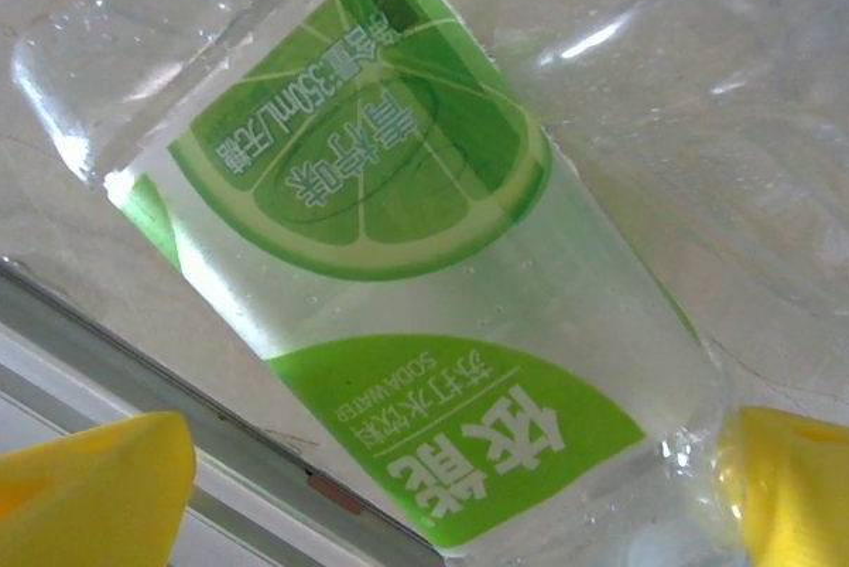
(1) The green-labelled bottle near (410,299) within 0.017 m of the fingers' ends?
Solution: No
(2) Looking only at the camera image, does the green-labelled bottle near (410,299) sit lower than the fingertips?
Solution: No
